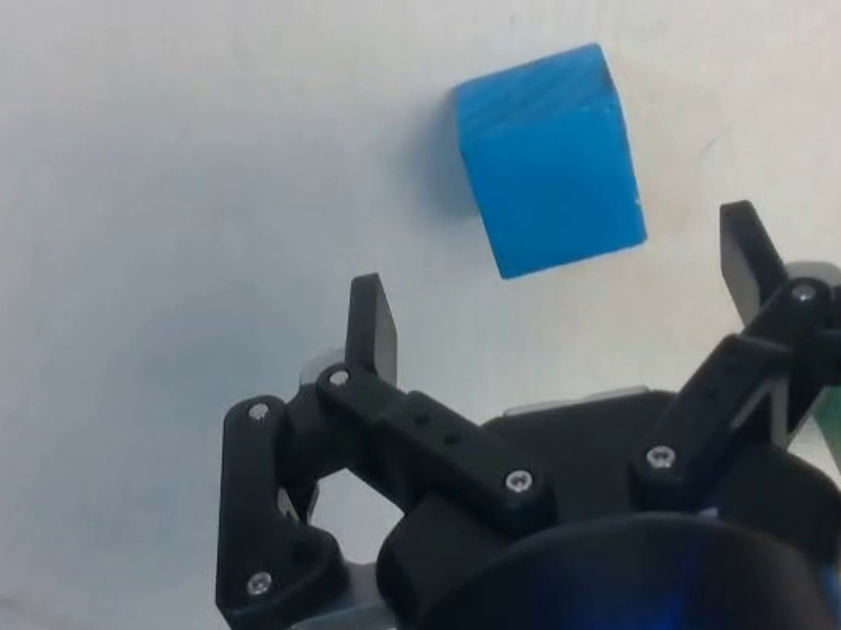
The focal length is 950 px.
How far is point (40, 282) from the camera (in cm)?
38.3
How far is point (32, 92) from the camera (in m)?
0.336
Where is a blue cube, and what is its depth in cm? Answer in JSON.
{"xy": [544, 140], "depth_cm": 28.5}
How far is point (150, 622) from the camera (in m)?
0.509
